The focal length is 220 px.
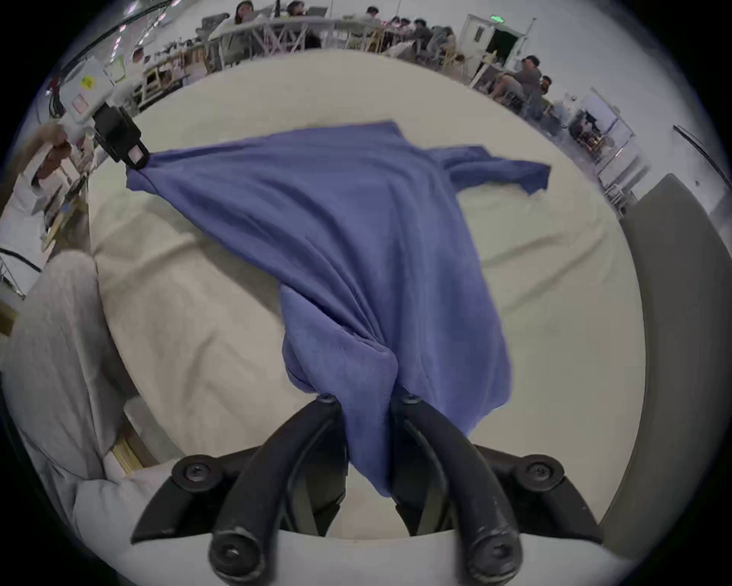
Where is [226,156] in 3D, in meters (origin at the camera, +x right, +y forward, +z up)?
(-0.155, 0.177, 0.153)

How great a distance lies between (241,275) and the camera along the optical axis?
0.529ft

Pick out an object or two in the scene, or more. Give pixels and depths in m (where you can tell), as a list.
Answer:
- shirt (356, 238): 0.133 m
- sleeve (500, 168)

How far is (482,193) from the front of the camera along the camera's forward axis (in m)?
0.247

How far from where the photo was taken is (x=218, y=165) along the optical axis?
6.12 inches

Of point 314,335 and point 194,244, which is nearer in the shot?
point 314,335

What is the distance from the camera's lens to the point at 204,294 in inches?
5.84

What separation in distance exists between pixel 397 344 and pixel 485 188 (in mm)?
270

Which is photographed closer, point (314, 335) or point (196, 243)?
point (314, 335)

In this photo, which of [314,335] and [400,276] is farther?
[400,276]

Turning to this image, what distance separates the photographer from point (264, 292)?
15.9 cm

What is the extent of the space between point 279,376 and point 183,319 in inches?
3.81

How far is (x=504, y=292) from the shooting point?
19.6cm

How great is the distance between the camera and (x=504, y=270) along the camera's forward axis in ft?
0.675

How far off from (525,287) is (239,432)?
0.302m

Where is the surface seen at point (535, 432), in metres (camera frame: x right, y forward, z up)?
(0.172, 0.145, -0.142)

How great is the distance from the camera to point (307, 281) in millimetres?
121

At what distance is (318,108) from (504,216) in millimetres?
358
